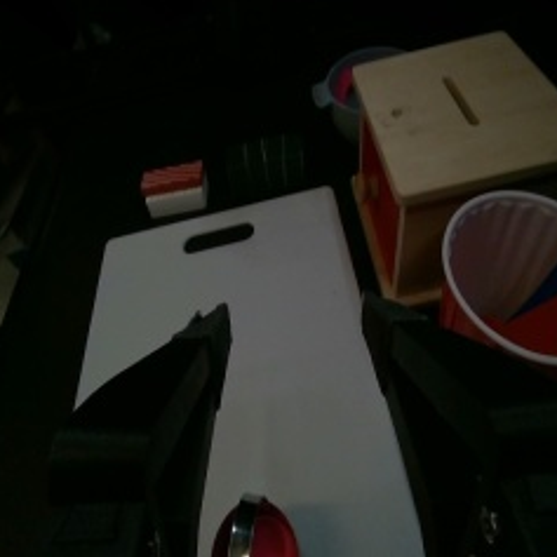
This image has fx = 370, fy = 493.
The vector from the surface at (226, 285) to the surface at (229, 240) has a length of 49 millimetres.
Seen from the camera, the surface at (391, 384) lies at a depth of 122 millimetres.
The surface at (306, 327) lies at roughly 332 millimetres from the camera.
